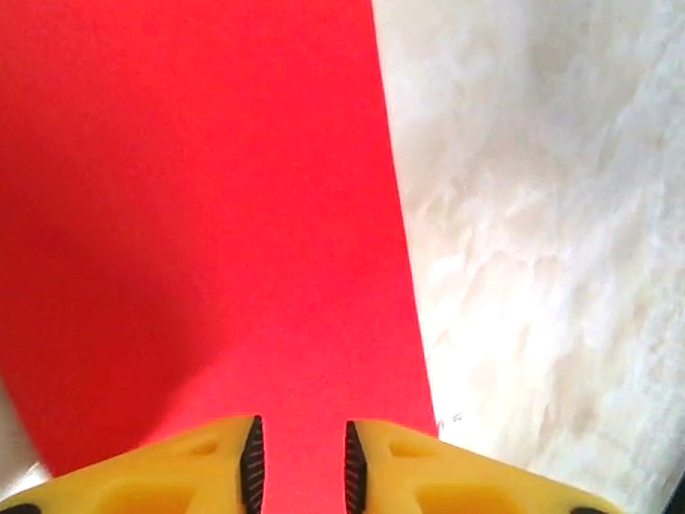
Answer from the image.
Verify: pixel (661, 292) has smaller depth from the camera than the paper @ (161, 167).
no
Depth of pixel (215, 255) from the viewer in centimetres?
11.0 centimetres
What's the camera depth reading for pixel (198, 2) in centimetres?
9.8 centimetres
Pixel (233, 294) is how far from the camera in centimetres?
11.5 centimetres
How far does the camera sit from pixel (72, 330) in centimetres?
9.2 centimetres
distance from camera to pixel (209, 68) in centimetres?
10.2 centimetres
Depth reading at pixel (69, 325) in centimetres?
9.1 centimetres
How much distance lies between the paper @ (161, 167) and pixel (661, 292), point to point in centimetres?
31.0 centimetres
